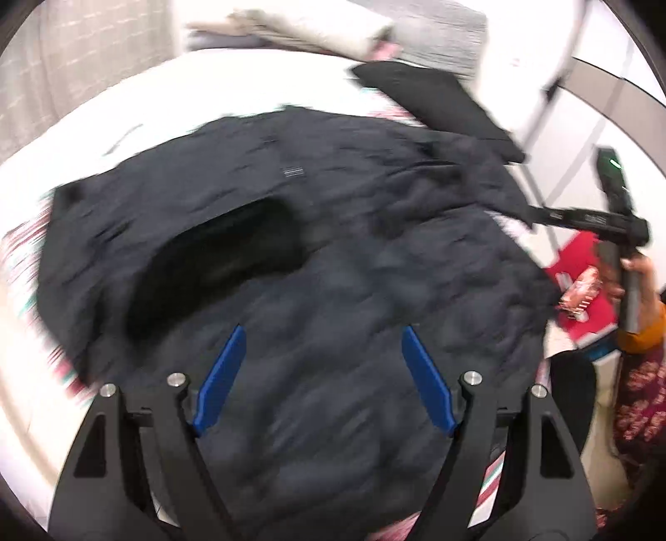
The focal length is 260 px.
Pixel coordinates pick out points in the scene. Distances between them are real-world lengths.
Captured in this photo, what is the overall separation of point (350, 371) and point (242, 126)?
1.440 ft

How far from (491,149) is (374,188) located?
0.39 m

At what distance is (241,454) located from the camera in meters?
0.13

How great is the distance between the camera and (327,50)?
1019mm

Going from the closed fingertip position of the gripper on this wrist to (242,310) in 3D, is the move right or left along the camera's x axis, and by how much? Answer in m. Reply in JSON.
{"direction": "left", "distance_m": 0.068}

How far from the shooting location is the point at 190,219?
0.831ft

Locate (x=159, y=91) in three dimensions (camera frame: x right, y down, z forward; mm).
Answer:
(-551, -586, 561)

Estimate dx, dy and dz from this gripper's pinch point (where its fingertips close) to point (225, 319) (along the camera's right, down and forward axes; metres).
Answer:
(-0.080, 0.007, 0.062)

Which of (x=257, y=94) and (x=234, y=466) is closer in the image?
(x=234, y=466)

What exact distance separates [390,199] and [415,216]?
1.57 inches

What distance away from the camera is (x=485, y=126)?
49.3 cm

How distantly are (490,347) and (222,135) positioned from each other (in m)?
0.49

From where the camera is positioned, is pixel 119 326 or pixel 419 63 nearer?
pixel 119 326

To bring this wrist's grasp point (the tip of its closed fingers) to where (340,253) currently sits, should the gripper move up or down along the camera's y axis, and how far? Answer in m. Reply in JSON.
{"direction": "up", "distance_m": 0.049}

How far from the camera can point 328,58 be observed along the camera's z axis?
0.98 metres

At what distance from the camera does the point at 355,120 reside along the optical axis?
42.7 centimetres

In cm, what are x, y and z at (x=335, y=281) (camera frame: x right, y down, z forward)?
(1.0, 1.3, 24.5)

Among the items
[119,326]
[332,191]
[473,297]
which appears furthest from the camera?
[332,191]

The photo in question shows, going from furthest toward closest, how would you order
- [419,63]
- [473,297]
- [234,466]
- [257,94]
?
[419,63] > [257,94] > [473,297] > [234,466]

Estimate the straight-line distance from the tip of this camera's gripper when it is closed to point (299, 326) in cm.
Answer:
7.4

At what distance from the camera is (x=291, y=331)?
19.5 centimetres

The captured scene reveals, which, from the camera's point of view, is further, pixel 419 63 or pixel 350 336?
pixel 419 63

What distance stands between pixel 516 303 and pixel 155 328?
37.5 centimetres

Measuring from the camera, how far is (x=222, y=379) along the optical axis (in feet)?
0.26

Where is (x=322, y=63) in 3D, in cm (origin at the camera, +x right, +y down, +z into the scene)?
(-0.9, -90.6, 86.8)

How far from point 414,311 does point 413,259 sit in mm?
63

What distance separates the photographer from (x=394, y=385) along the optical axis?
18.5cm
